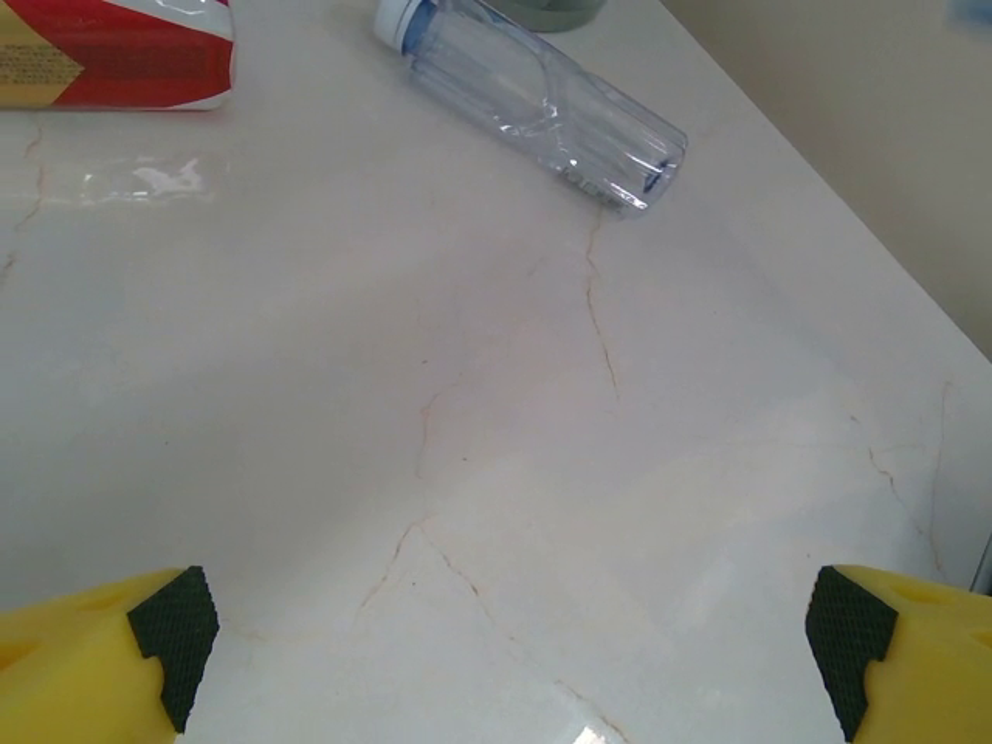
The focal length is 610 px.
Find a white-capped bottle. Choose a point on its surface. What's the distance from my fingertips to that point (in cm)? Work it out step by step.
Where the fingertips would meet: at (506, 597), depth ~ 9.4 cm
White-capped bottle: at (473, 58), depth ~ 32.1 cm
Forward = object depth - fingertip depth = 32.1 - 9.4 = 22.7 cm
Right of the fingertips ~ -1.4 cm
Down from the fingertips ~ -20.1 cm
Distance = sqrt(forward**2 + right**2 + down**2) = sqrt(22.7**2 + (-1.4)**2 + (-20.1)**2) = 30.4 cm
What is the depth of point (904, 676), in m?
0.071
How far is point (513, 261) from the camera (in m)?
0.321
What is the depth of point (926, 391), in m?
0.417
